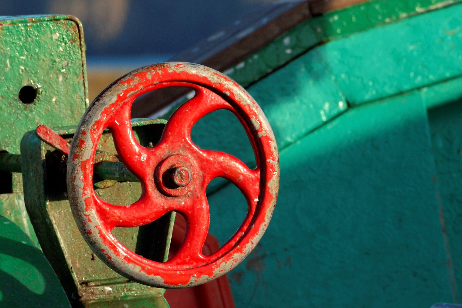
**Question:** Need depth of the red handwheel from the camera. (in m) Return JSON.
**Answer:** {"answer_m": 0.751}

**Question:** Is the breadth of the red handwheel smaller than 0.1 m? Return JSON.
**Answer:** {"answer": false}

